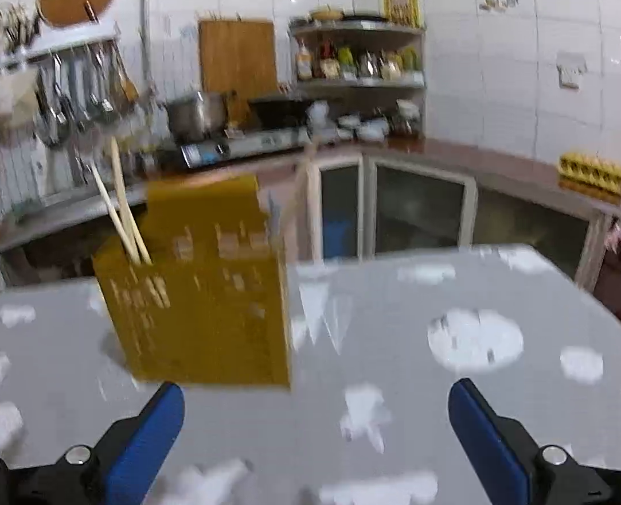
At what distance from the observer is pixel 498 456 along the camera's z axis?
6.6cm

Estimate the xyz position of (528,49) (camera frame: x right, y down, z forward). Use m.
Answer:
(1.031, -1.004, 1.255)

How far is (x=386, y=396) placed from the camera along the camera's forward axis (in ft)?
0.914

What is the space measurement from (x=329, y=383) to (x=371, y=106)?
2.016 metres

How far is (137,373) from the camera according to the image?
29.1 cm

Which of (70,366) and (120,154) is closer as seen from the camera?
(70,366)

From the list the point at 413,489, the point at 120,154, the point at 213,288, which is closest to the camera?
the point at 413,489

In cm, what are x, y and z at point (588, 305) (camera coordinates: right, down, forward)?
(38.1, 6.3, 37.2)

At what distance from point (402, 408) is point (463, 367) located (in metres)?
0.081

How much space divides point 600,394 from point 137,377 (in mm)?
454

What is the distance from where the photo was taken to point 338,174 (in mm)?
1509

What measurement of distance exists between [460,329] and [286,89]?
178.8cm

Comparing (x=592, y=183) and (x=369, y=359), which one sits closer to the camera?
(x=369, y=359)

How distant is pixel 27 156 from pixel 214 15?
43.16 inches

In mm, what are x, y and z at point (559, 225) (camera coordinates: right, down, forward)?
(852, -111, 997)

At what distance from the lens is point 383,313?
1.264 ft

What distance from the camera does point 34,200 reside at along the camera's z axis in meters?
1.128

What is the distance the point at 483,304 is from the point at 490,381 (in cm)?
13.2

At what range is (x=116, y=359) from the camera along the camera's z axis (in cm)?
32.3

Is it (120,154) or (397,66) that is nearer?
(120,154)

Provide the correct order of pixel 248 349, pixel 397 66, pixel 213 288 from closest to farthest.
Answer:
pixel 213 288 < pixel 248 349 < pixel 397 66

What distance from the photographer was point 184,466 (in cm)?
21.7

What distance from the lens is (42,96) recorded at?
1.023 m
